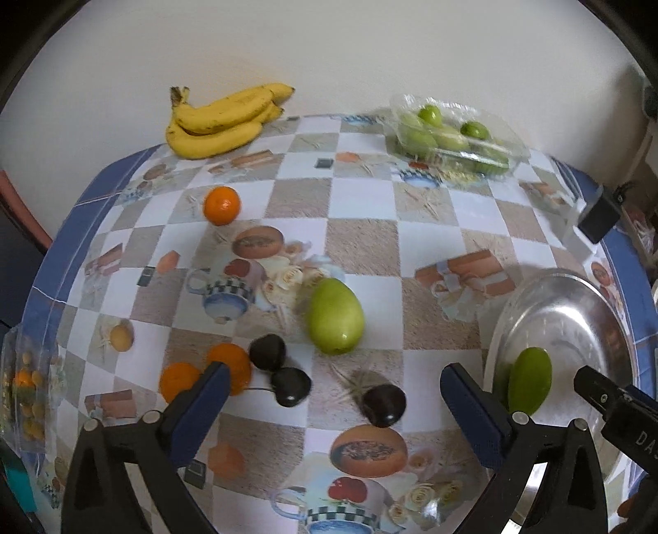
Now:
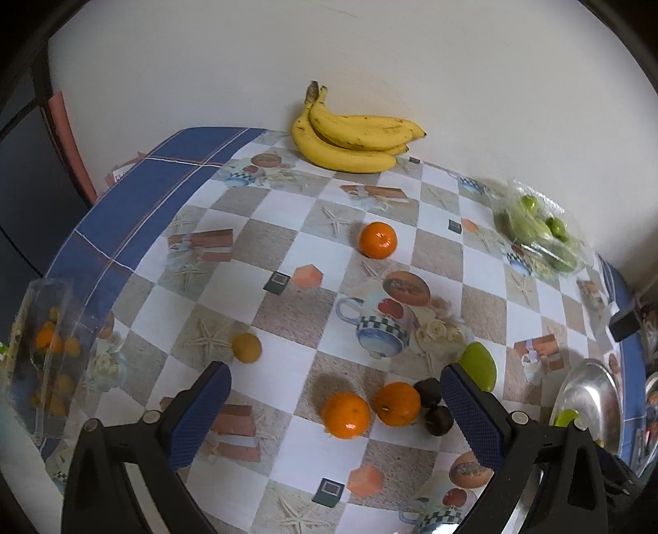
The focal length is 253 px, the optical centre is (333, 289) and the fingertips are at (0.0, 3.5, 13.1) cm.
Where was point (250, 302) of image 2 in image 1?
[129, 300]
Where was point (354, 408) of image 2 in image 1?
[176, 375]
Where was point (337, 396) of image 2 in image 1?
[168, 365]
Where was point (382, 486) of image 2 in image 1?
[243, 468]
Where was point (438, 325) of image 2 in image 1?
[291, 272]
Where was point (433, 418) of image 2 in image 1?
[275, 383]
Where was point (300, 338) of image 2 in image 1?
[159, 320]
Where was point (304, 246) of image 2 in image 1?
[168, 236]
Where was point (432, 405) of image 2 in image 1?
[274, 367]
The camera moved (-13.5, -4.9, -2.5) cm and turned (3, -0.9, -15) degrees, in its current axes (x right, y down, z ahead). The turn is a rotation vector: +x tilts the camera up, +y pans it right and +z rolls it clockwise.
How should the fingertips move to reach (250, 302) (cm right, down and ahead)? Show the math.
In image 1: (129, 300)
Lens distortion: too large to triangulate
Estimated depth ~ 23.8 cm
Right of the camera ~ -8.1 cm
Down from the camera ~ 1.3 cm
Offset = (right, down, depth) - fingertips = (-8.1, 1.3, 23.8) - (0.0, 3.5, 13.1) = (-8.1, -2.2, 10.7) cm
If I closed now, would that point be between the fingertips? no
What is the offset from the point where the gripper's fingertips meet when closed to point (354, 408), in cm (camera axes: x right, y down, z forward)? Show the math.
In image 1: (176, 375)
Lens distortion: too large to triangulate
Estimated depth ~ 16.9 cm
Right of the camera ~ 1.5 cm
Down from the camera ~ 8.6 cm
Offset = (right, down, depth) - fingertips = (1.5, 8.6, 16.9) - (0.0, 3.5, 13.1) = (1.5, 5.1, 3.8) cm
If I closed now, would that point be between the fingertips? no
